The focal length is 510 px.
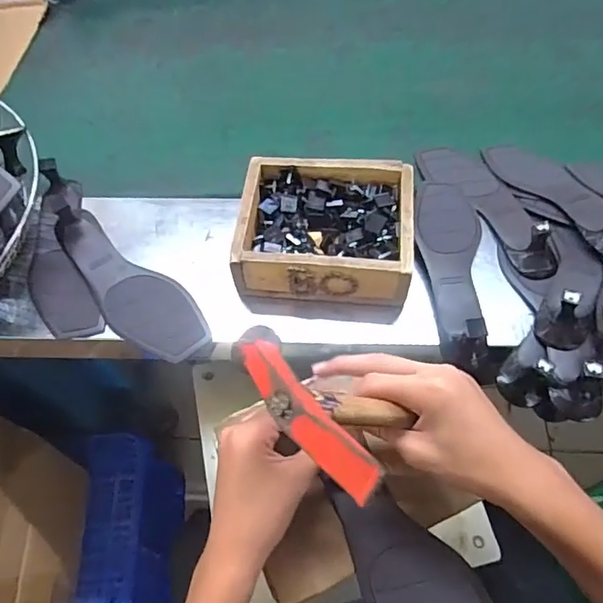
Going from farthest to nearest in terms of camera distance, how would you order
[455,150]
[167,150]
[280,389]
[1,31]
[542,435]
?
[542,435] > [1,31] > [167,150] > [455,150] > [280,389]

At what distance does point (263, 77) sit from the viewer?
845mm

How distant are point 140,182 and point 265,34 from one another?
39.3 centimetres

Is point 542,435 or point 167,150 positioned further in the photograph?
point 542,435

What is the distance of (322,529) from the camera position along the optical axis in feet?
1.295

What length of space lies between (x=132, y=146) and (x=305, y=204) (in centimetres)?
33.4

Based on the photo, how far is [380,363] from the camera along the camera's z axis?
1.219ft

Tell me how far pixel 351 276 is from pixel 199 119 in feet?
1.454

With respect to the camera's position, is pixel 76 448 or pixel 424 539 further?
pixel 76 448

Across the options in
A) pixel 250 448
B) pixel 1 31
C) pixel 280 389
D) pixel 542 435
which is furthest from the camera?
pixel 542 435

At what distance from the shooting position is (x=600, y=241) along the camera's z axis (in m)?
0.527

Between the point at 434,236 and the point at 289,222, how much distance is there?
161mm

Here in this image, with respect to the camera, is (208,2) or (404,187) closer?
(404,187)

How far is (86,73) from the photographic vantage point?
85.1cm

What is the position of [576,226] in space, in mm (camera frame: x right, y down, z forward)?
(295, -81, 548)

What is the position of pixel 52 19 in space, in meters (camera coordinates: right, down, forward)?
(-0.452, -0.512, 0.937)

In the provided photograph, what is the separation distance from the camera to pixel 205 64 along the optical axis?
2.861 ft

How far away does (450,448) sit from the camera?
33.5 centimetres

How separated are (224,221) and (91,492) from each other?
58.9 centimetres

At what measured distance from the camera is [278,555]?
39.0cm

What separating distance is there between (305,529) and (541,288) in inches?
13.17

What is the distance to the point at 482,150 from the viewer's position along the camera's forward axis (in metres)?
0.686

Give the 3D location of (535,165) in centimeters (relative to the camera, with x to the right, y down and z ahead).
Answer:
(29.4, -17.1, 64.3)
